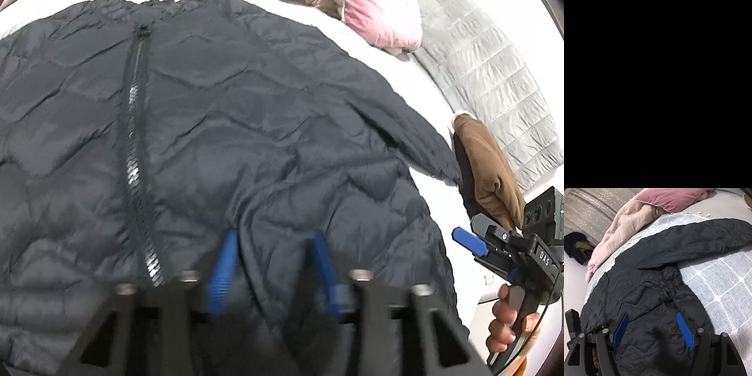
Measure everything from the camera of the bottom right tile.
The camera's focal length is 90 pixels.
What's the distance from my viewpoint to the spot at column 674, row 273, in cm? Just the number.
20.6
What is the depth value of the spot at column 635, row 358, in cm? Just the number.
14.0
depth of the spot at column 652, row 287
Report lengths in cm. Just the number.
21.6
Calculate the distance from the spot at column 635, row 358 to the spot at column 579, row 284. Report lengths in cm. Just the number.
184.0
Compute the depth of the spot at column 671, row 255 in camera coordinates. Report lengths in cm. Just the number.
21.9
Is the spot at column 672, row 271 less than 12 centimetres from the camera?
No.
